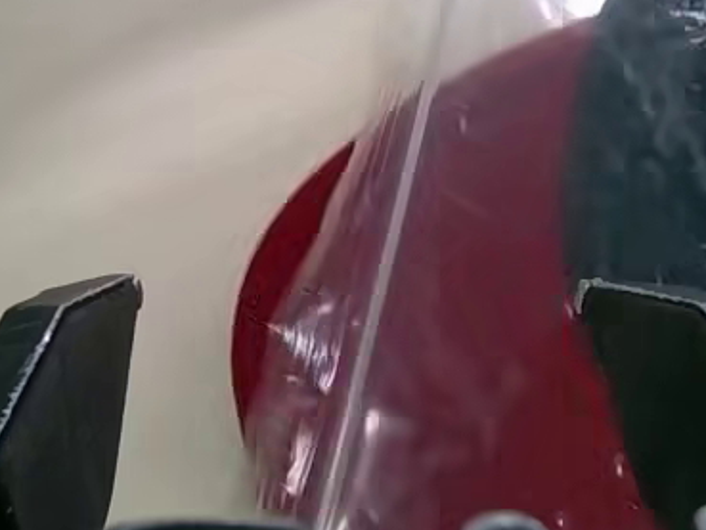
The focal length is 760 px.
Depth of the spot at pixel <257, 184> from the viewer? Round it.
Somewhere near 22 cm.
Depth of the spot at pixel <50, 259> from the viewer? Round it.
Somewhere near 21 cm.
Depth of the spot at pixel <123, 215> from the viewer? Round it.
Somewhere near 22 cm.
Depth of the spot at pixel <668, 347> from the viewer? Round it.
Somewhere near 8 cm.
